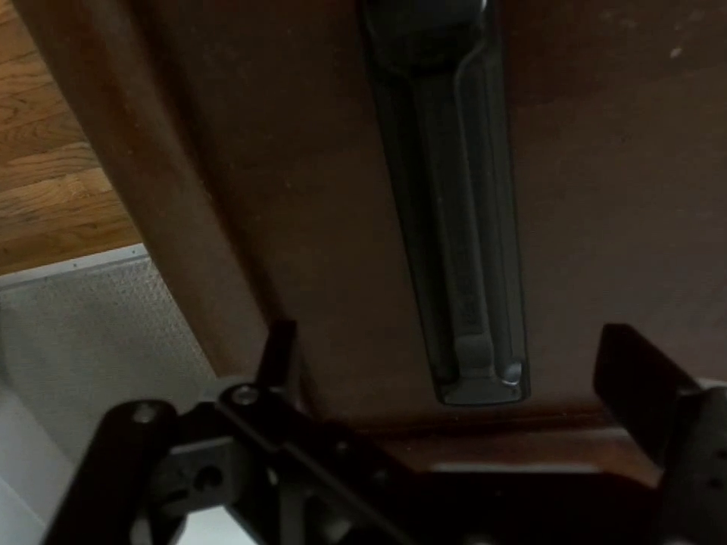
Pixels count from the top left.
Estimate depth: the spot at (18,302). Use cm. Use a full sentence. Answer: The camera is separated from the spot at (18,302) by 128.3 cm.
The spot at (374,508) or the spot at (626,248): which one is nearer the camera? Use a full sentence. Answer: Comparing how far the spot at (374,508) and the spot at (626,248) are from the camera, the nearer is the spot at (374,508).
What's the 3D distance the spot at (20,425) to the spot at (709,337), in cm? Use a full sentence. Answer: Measured in 3D, the distance from the spot at (20,425) to the spot at (709,337) is 169.6 cm.
